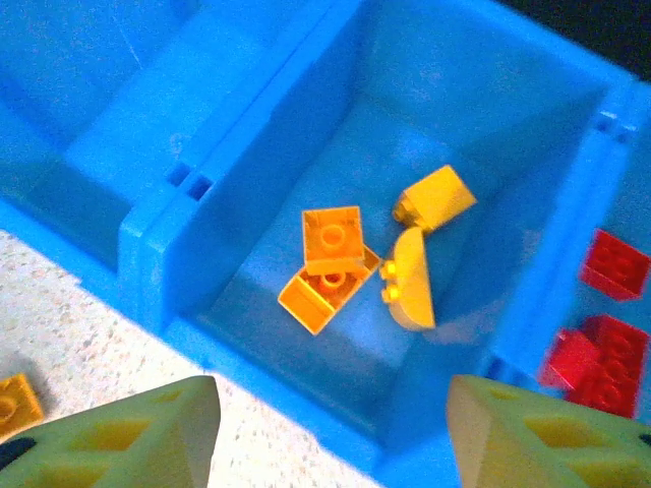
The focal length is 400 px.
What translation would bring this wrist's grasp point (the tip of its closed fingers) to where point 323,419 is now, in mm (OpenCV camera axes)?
(-3, 51, 106)

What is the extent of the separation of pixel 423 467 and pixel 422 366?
6.2 cm

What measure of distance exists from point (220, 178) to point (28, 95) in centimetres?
16.1

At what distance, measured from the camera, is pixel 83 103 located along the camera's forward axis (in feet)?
0.896

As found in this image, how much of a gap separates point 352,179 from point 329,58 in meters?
0.102

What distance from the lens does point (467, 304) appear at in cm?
21.6

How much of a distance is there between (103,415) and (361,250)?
15.7 cm

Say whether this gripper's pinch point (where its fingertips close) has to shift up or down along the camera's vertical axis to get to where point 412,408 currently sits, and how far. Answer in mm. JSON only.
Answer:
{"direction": "down", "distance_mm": 47}

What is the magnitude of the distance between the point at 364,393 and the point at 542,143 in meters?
0.191

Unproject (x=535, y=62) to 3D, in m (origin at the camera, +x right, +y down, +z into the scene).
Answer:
(0.111, -0.099, 0.210)

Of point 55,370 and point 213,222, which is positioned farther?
point 55,370

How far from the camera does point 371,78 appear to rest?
285 mm

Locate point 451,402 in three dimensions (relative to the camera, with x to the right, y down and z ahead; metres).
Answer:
(0.029, 0.036, 0.092)

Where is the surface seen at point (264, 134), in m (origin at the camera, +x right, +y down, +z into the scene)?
(-0.029, -0.053, 0.185)

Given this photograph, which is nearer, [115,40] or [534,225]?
[534,225]

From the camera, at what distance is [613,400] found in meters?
0.244

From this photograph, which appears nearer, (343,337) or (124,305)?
(124,305)

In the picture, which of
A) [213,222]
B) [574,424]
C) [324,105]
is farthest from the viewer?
[324,105]

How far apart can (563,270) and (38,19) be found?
0.977ft

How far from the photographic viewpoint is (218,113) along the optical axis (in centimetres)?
17.8

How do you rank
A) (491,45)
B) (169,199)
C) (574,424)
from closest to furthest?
(574,424)
(169,199)
(491,45)

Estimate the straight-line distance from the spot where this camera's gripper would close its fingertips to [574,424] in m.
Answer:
0.048

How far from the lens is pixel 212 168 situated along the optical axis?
170 mm

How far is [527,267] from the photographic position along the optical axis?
172 millimetres

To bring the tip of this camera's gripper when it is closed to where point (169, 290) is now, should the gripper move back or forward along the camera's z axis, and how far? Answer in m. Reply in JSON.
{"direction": "forward", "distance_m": 0.088}

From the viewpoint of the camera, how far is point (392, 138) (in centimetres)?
30.3

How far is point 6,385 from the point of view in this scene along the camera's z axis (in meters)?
0.231
